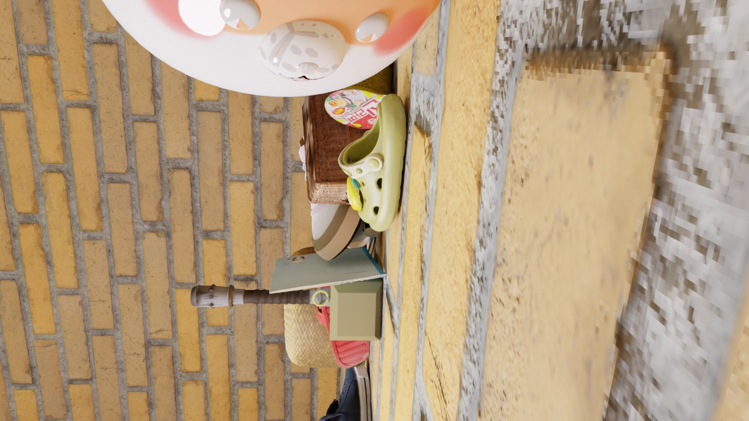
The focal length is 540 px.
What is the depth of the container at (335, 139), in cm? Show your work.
Edge pixels: (328, 93), (333, 203)
Real size across the line of sight ≈ 17.8 cm
Apparent size = √((333 - 328)² + (203 - 93)²) = 110 px
Distance = focal length × real size / apparent size = 540 × 17.8 / 110 = 87.4 cm
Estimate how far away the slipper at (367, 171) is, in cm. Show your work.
Edge pixels: (390, 94), (375, 231)
Real size across the line of sight ≈ 17.5 cm
Apparent size = √((390 - 375)² + (231 - 94)²) = 138 px
Distance = focal length × real size / apparent size = 540 × 17.5 / 138 = 68.5 cm
